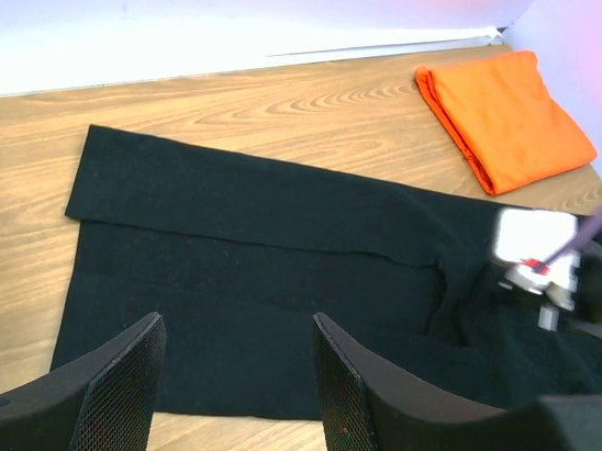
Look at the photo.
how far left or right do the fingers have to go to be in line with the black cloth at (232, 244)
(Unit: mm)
15 mm left
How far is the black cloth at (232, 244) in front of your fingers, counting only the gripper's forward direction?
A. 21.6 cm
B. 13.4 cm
A.
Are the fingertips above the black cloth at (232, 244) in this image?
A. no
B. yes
A.
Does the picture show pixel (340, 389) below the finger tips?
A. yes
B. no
A.
